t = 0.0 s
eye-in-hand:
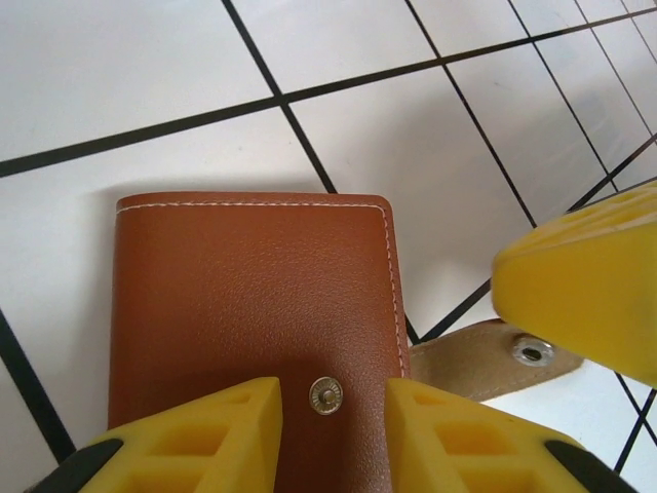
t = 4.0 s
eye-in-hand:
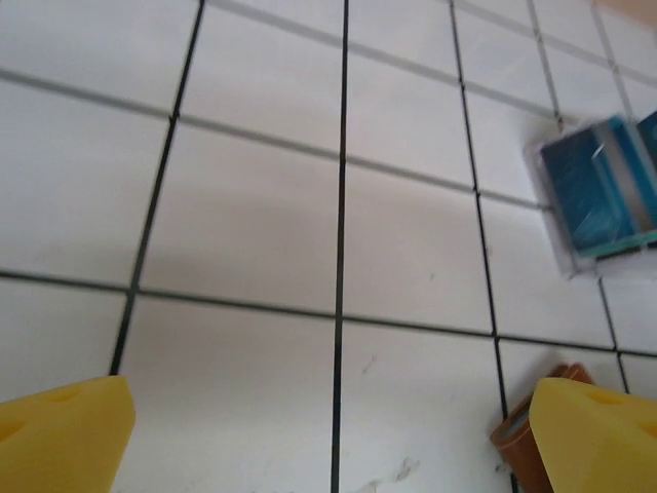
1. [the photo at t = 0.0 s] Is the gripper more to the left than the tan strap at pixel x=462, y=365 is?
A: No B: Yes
B: Yes
